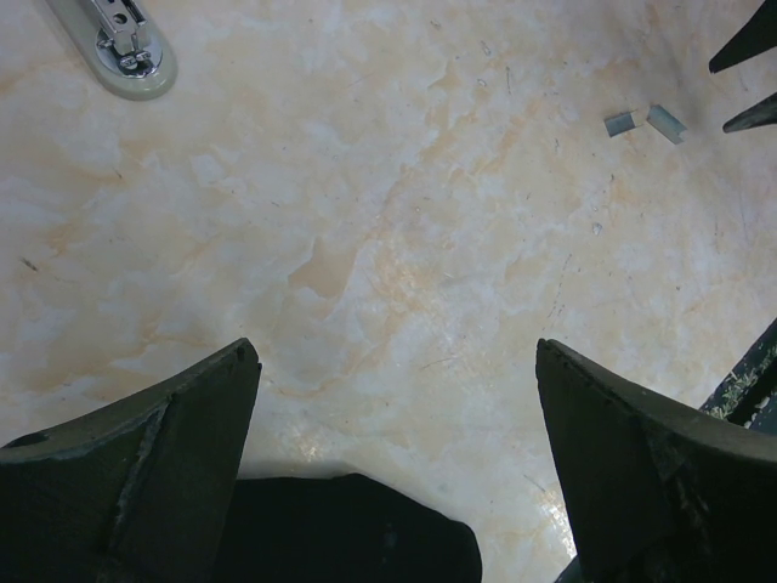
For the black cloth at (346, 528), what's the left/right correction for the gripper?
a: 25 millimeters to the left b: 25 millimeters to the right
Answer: a: 25 millimeters to the left
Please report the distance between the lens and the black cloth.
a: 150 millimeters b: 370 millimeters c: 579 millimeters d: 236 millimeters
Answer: d: 236 millimeters
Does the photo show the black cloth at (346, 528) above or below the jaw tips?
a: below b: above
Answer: a: below
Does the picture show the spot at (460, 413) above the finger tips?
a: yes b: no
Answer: b: no
